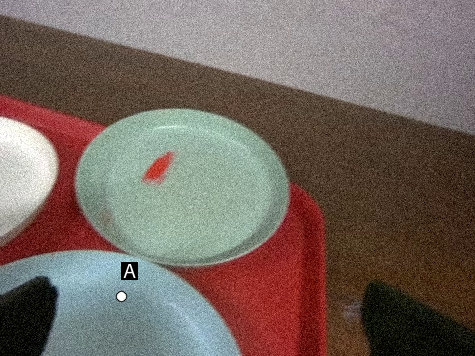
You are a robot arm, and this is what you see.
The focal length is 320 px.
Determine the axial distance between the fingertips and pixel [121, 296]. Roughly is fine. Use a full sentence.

The forward distance from the fingertips along the approach axis to pixel [121, 296] is 90 mm.

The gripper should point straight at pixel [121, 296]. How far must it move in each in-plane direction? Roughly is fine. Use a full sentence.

Depth aside, aligning with pixel [121, 296] needs a move of 58 mm left and 92 mm down.

